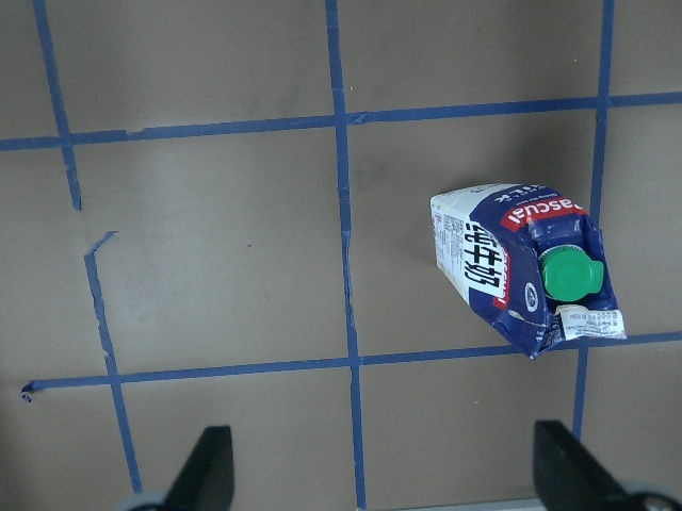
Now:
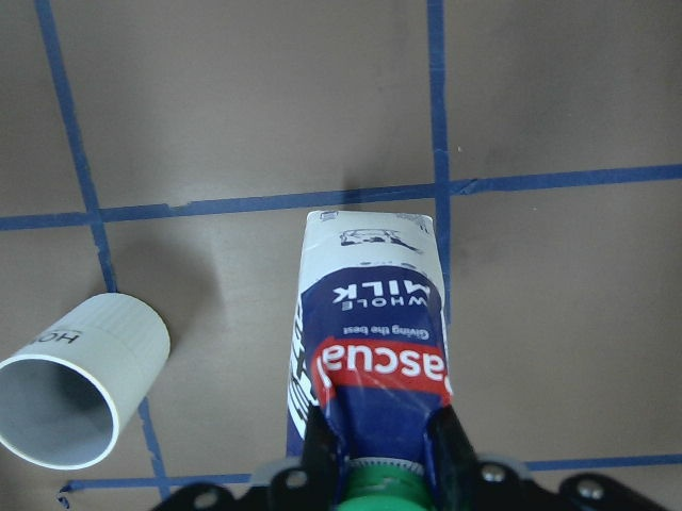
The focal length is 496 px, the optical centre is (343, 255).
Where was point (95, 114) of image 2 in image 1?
[69, 55]
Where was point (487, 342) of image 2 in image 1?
[381, 247]
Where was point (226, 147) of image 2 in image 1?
[172, 83]
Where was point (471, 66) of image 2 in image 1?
[357, 25]
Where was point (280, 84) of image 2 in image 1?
[215, 35]
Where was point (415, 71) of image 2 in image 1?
[316, 28]
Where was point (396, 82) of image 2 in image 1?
[302, 35]
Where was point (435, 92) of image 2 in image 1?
[331, 43]
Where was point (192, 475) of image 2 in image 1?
[141, 372]
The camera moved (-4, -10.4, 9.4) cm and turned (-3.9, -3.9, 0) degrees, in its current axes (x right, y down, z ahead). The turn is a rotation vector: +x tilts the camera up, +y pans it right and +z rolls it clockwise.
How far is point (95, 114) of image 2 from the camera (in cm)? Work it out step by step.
Same point in image 1: (69, 55)
Lens distortion: small
Corrected for the turn = (69, 55) rotated by (3.9, 3.9, 0) degrees = (104, 22)
Disparity in y = 22 - 114 = -92 px
Pixels from centre = 22 - 255 = -233 px
Depth = (focal length × move down - pixels from centre × move ahead) / disparity = (496 × (-10.4) - (-233) × 9.4) / (-92) = (-5158.4 - (-2190.2)) / (-92) = -2968.2 / (-92) = 32.3 cm
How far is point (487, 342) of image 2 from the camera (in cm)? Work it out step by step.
Same point in image 1: (381, 247)
Lens distortion: small
Corrected for the turn = (381, 247) rotated by (3.9, 3.9, 0) degrees = (415, 213)
Disparity in y = 213 - 342 = -129 px
Pixels from centre = 213 - 255 = -42 px
Depth = (focal length × move down - pixels from centre × move ahead) / disparity = (496 × (-10.4) - (-42) × 9.4) / (-129) = (-5158.4 - (-394.8)) / (-129) = -4763.6 / (-129) = 36.9 cm
